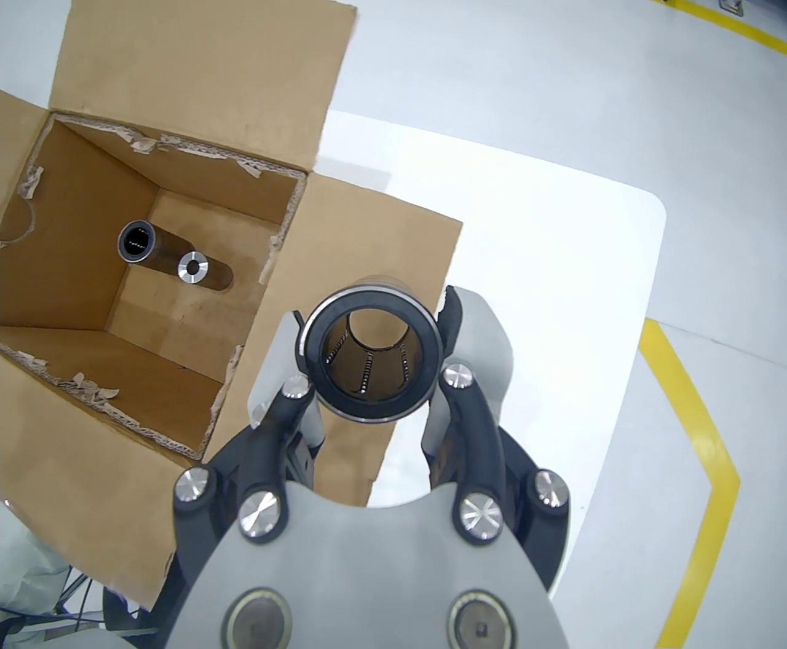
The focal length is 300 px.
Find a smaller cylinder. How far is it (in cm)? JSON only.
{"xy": [211, 273], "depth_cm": 34.2}
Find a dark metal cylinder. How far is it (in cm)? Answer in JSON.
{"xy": [143, 244], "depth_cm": 35.1}
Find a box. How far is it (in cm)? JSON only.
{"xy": [184, 115], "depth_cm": 22.8}
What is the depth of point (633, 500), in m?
0.81
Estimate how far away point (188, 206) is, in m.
0.40
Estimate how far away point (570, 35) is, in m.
1.05
